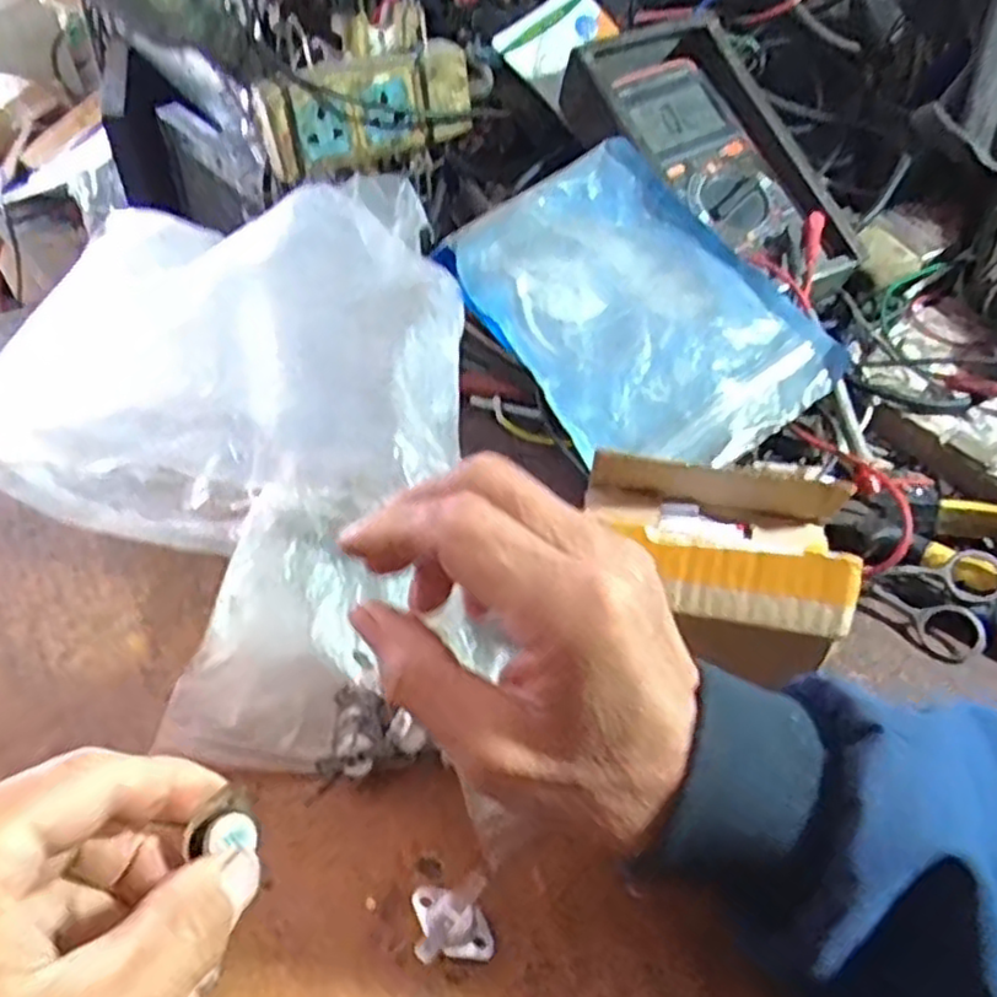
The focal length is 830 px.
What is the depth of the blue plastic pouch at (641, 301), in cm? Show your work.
Endpoints: (539, 181), (744, 456)
True size ≈ 19.2 cm
Size in the image = sqrt((744 - 539)^2 + (456 - 181)^2) = 343 px
Depth = focal length * true size / size in the image = 830 * 19.2 / 343 = 46.5 cm
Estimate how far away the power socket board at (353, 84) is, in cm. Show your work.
Endpoints: (260, 132), (469, 90)
True size ≈ 13.5 cm
Size in the image = sqrt((469 - 260)^2 + (132 - 90)^2) = 213 px
Depth = focal length * true size / size in the image = 830 * 13.5 / 213 = 52.6 cm
